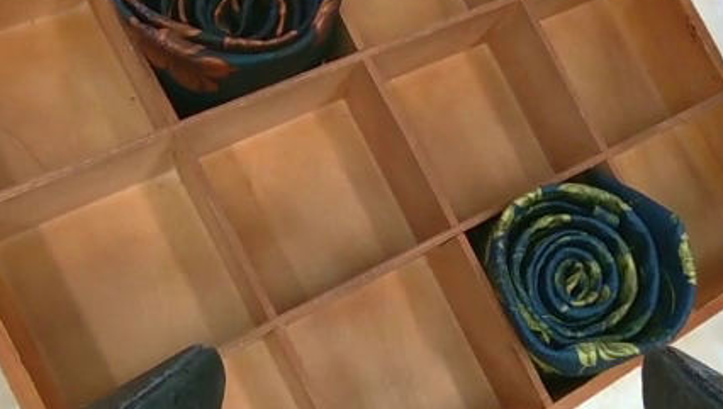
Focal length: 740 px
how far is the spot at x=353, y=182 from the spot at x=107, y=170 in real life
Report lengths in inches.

around 4.3 inches

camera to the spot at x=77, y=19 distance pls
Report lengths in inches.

around 13.5 inches

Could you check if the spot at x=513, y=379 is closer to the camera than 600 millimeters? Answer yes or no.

yes

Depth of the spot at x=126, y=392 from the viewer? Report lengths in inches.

around 4.6 inches

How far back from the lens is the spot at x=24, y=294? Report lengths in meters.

around 0.308 meters

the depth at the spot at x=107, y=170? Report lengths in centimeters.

around 29.6 centimeters

